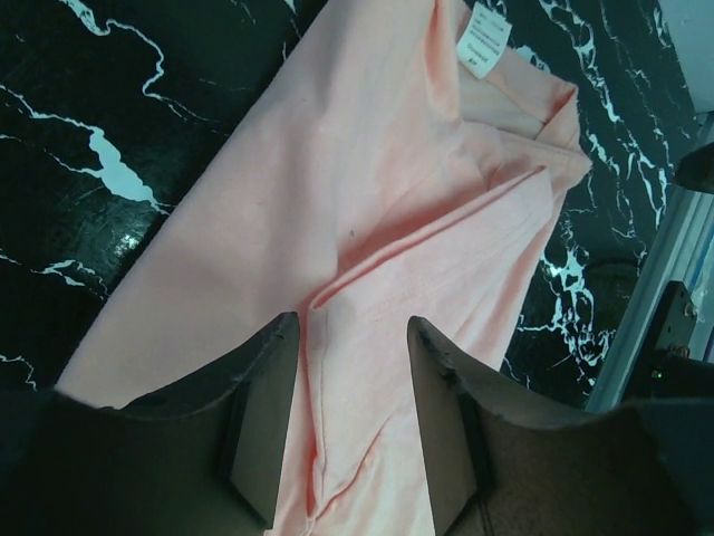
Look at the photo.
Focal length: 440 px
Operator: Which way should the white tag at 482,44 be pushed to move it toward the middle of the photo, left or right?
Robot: left
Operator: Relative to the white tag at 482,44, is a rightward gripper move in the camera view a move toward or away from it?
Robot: toward
